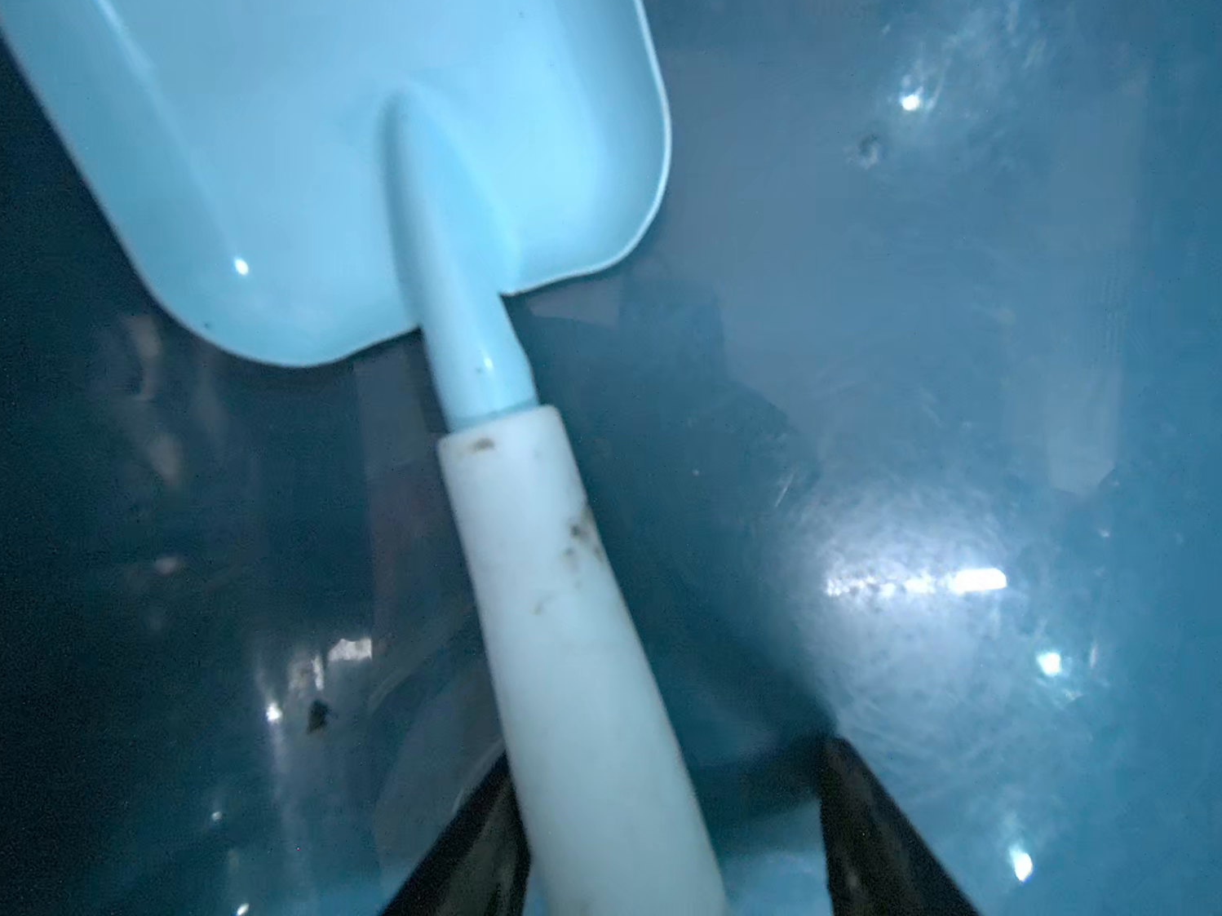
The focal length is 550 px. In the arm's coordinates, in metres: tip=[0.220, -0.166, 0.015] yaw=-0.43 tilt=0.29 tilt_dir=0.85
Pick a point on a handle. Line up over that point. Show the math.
Handle: at (610, 812)
Going straight down, the gripper lands at: (688, 721)
Gap right in the image ≈ -0.012 m
Gap up in the image ≈ 0.010 m (measured in the arm's xy plane; from this camera angle, the point appears below the landing spot)
Image right, in the arm's axes = (cos(yaw), sin(yaw)) = (cos(-0.43), sin(-0.43)) = (0.909, -0.417)
Image up, in the arm's axes = (-sin(yaw), cos(yaw)) = (0.417, 0.909)
Move = gap right * image right + gap up * image up = -0.012 * (0.909, -0.417) + 0.010 * (0.417, 0.909) = (-0.007, 0.014) m
New position = tip + move = (0.220, -0.166) + (-0.007, 0.014) = (0.213, -0.152) m
Length of the move = sqrt((-0.007)^2 + 0.014^2) = 0.016 m
Lined up to begin with (within 0.02 m)? 0.016 < 0.02, so yes
